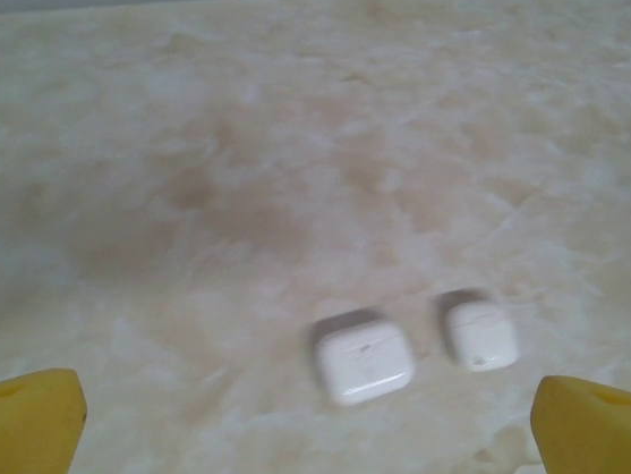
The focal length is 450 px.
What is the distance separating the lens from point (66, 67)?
14.09 inches

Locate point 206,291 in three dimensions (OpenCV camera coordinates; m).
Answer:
(-0.073, 0.037, 0.299)

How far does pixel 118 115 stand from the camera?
1.136 feet

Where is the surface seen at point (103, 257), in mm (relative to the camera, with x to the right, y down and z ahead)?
(-144, 14, 298)

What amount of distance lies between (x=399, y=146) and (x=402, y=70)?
0.086 metres

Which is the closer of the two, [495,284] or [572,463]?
[572,463]

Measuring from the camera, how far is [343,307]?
30.8 centimetres

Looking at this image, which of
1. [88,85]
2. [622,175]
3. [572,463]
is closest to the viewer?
[572,463]

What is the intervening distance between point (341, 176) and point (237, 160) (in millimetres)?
82

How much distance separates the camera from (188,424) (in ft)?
0.869

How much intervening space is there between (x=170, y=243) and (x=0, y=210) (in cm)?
12.0

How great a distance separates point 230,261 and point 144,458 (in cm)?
13.1

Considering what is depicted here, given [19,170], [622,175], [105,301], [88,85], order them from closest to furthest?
[105,301] → [19,170] → [88,85] → [622,175]

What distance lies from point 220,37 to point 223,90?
6.1cm

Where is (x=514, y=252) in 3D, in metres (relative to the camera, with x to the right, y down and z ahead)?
(0.154, 0.012, 0.347)

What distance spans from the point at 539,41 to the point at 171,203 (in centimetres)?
39.8

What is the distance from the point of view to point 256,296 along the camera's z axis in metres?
0.303

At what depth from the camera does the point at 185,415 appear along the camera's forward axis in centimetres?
26.7

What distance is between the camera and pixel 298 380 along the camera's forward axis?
28.5cm

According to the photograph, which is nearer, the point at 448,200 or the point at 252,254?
the point at 252,254

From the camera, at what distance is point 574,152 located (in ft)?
1.304

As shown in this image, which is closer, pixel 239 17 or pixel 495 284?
pixel 495 284

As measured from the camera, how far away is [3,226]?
0.975 ft
